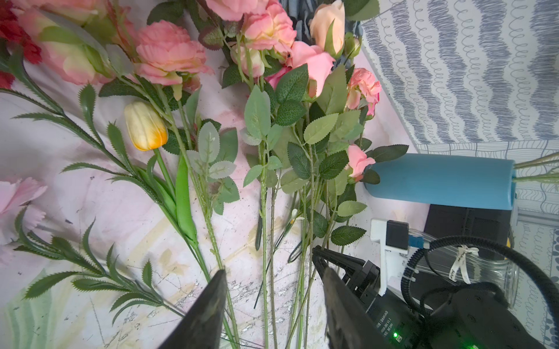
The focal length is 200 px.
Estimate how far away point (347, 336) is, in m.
0.067
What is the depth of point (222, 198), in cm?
25.4
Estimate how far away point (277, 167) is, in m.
0.268
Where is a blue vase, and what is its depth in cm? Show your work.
Position in the image: (472, 182)
Opposite edges: (438, 204), (442, 155)
Apparent size = sqrt((442 - 438)^2 + (204 - 155)^2) = 49 px
True size: about 8.1 cm
Depth = focal length * true size / apparent size = 200 * 8.1 / 49 = 33.1 cm
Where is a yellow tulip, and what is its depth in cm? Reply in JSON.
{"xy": [148, 135], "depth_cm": 18.5}
